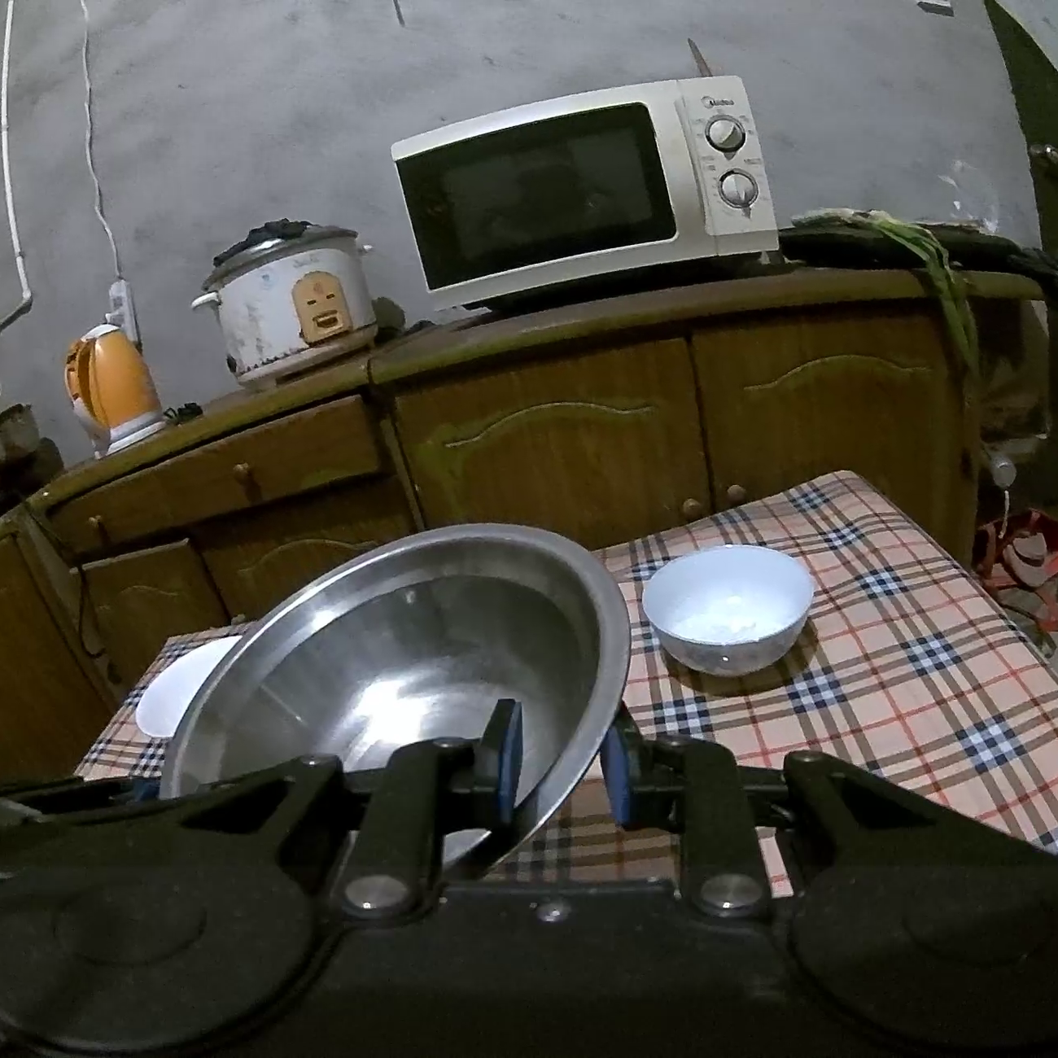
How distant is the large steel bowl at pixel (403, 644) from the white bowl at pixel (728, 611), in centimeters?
33.1cm.
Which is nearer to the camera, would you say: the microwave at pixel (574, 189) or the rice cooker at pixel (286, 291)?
The microwave.
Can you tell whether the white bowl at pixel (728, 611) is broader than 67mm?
Yes.
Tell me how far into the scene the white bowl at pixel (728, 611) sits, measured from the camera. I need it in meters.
0.481m.
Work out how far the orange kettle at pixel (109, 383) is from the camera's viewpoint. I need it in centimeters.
83.8cm.
